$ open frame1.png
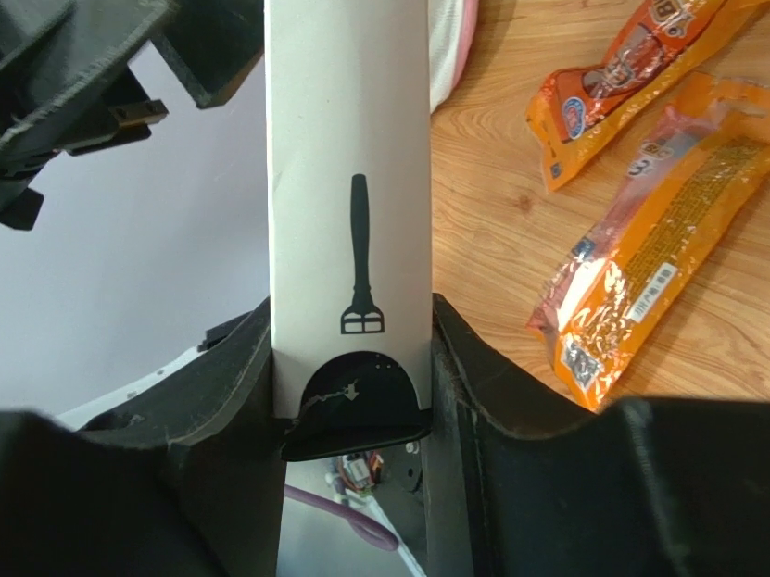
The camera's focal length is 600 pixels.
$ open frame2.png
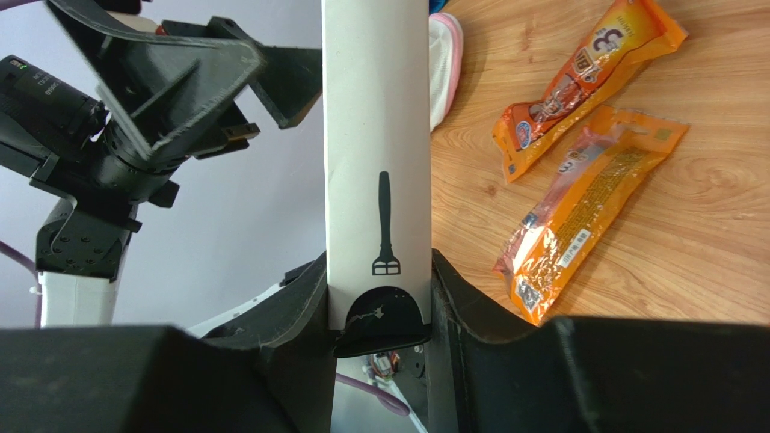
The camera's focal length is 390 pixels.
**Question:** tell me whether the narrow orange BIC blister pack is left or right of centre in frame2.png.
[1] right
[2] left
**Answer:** 1

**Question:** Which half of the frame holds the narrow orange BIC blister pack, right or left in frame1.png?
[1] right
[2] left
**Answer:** 1

